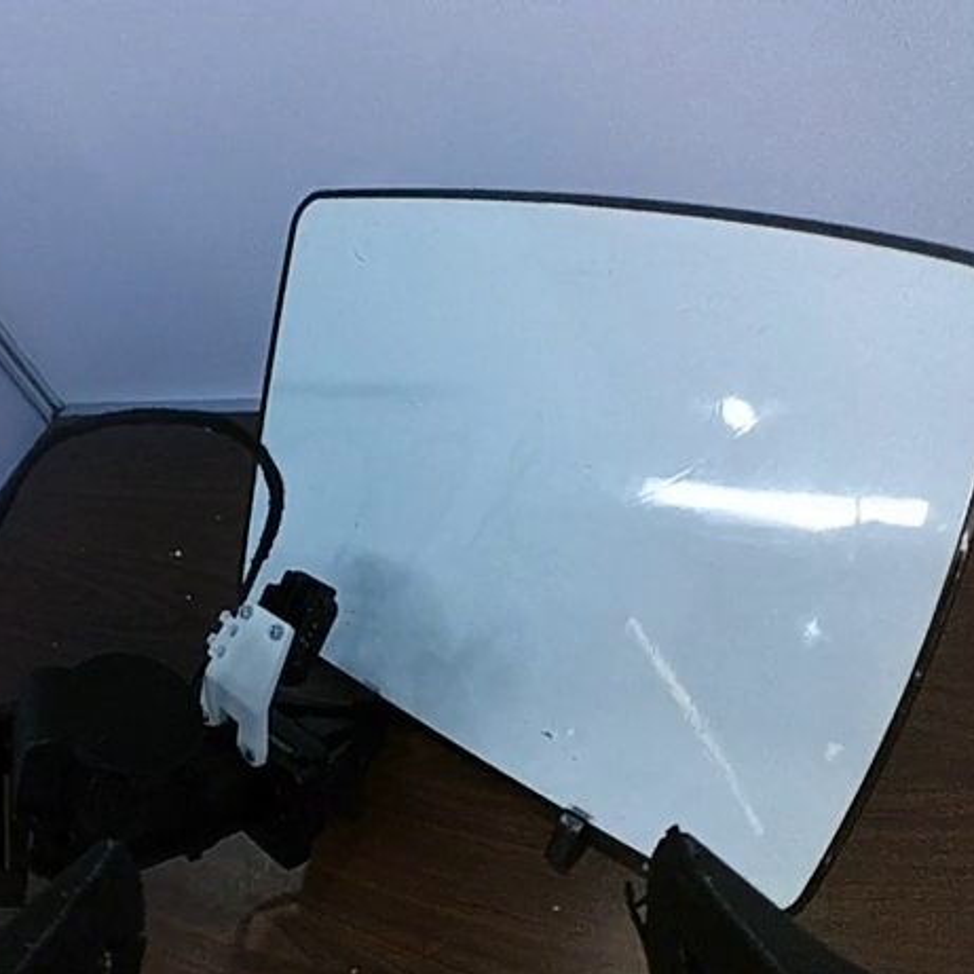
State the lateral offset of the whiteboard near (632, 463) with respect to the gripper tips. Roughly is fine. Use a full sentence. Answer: The side-to-side move that centers the gripper on the whiteboard near (632, 463) is 10 cm to the right.
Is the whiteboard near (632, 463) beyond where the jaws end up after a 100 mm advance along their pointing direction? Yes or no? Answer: Yes
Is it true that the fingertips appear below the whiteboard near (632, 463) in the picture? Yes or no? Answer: Yes.
